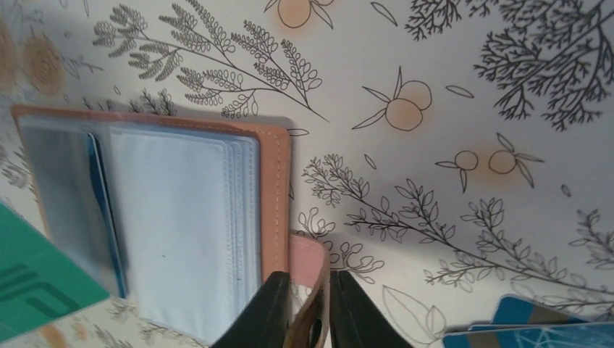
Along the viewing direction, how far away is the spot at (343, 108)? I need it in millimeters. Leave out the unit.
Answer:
99
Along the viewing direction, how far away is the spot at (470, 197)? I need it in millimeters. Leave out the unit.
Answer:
91
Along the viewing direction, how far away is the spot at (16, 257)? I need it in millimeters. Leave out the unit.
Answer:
122
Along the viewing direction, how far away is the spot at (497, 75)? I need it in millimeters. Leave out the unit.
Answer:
81
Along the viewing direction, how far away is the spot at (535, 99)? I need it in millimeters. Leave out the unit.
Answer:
79
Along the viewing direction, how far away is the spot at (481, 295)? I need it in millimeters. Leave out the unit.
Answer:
98
